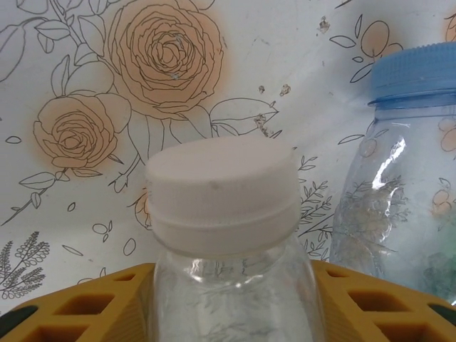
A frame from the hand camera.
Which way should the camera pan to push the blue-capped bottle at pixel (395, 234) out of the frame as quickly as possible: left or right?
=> Left.
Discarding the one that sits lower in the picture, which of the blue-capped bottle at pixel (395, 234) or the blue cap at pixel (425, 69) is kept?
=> The blue cap.
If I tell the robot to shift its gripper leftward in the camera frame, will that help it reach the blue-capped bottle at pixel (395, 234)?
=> No.
